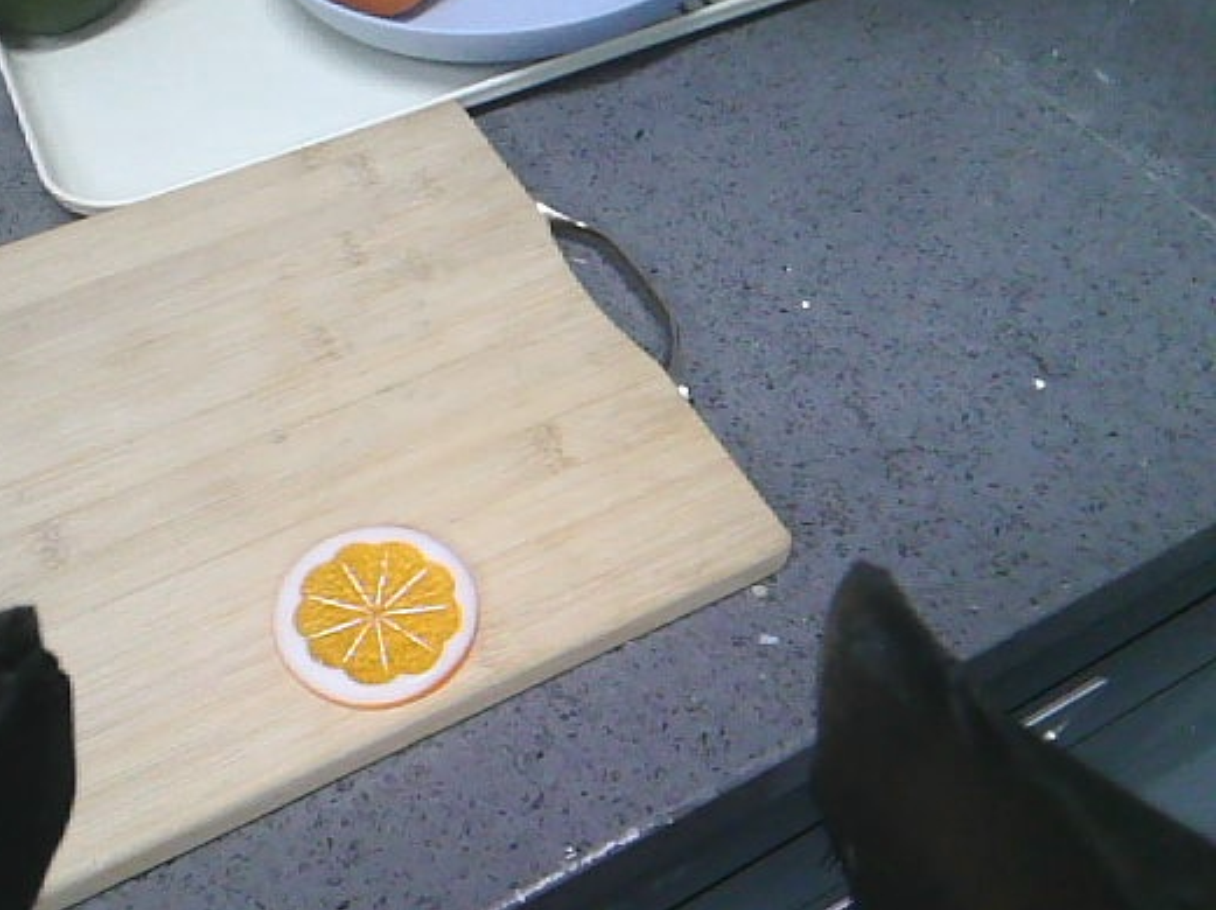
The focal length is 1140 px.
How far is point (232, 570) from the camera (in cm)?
34.1
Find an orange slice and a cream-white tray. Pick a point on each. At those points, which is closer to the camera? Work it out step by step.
Orange slice: pixel (379, 605), depth ≈ 32.8 cm
Cream-white tray: pixel (213, 75), depth ≈ 50.8 cm
Depths: 32.8 < 50.8
Closer to the camera: orange slice
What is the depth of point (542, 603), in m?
0.33
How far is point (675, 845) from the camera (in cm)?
31.9
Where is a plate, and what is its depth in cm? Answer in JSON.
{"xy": [519, 1], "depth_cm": 53.0}
